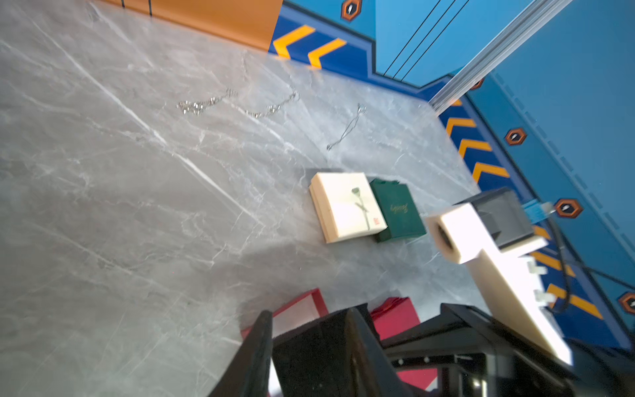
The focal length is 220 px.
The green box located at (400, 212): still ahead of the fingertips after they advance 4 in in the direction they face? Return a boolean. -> true
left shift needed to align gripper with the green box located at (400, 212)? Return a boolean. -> false
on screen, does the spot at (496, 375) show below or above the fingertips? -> below
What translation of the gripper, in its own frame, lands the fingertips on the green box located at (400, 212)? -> right: 5.5 in; down: 3.6 in; forward: 9.3 in
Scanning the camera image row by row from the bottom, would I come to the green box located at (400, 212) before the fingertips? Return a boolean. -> false
